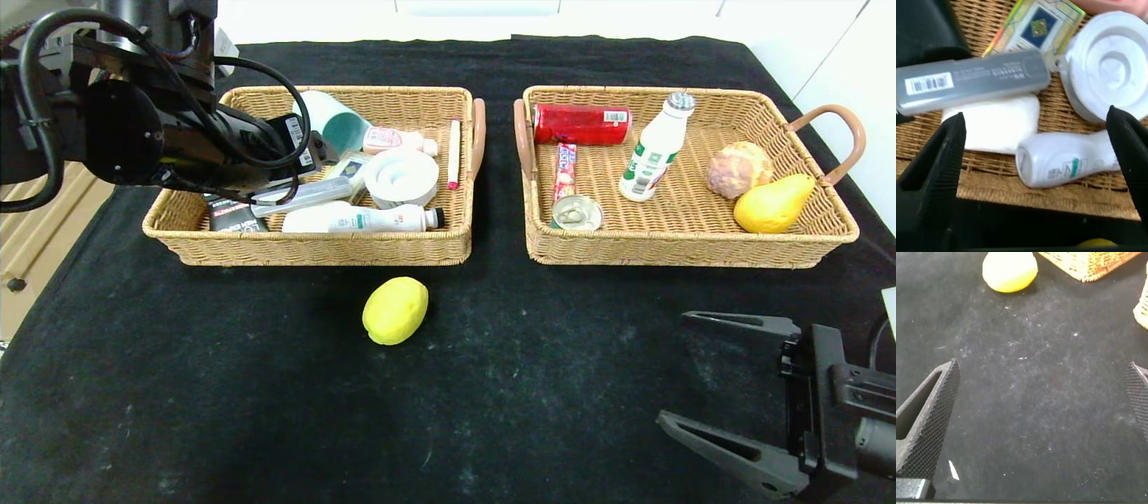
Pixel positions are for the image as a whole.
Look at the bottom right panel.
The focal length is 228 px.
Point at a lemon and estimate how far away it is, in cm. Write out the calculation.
Pixel: (1010, 270)
Edge pixels: (982, 272), (1037, 272)
Span in the image = 1037 − 982 = 55 px
True span ≈ 8.2 cm
Depth = focal length × true span / span in the image = 228 × 8.2 / 55 = 34.0 cm
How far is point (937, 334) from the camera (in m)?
0.342
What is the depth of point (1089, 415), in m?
0.235
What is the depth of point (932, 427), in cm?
9.9
